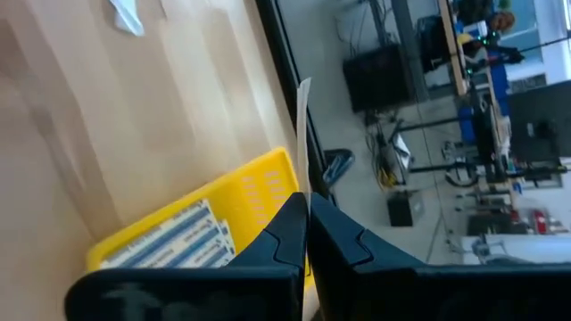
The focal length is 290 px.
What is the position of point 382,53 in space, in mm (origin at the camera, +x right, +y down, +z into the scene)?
(785, -845, 2322)

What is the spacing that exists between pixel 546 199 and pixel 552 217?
0.223 meters

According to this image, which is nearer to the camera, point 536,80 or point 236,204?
point 236,204

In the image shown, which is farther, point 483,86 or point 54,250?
point 483,86

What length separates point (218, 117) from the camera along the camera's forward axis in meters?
0.258

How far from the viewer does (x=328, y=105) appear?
2237mm

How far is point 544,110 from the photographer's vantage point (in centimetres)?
268.1

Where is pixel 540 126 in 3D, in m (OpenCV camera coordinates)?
(2.421, -0.305, 2.721)

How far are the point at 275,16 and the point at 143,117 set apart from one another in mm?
199

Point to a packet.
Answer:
(303, 134)

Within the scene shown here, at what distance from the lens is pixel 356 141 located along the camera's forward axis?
2.531 m

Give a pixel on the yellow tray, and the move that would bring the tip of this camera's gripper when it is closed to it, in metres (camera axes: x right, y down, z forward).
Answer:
[241,201], offset (-0.049, 0.019, 0.150)

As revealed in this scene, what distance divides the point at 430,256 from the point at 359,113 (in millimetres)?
2092

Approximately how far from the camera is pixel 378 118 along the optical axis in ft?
9.261

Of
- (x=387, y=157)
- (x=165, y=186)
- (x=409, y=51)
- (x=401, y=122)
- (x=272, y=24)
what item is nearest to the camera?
(x=165, y=186)

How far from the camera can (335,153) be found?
15.19 inches

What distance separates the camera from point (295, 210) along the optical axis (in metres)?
0.088

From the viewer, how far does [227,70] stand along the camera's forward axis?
0.275 meters

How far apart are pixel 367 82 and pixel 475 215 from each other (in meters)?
3.000
